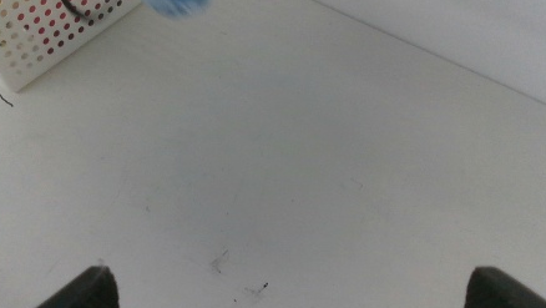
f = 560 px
The distance from the camera to the point at (534, 195) is 0.568 metres.
The point at (84, 16) and the point at (296, 71) sit about 0.258 metres from each other.
Relative to the camera, the point at (419, 35) sits at a depth of 0.687 metres.
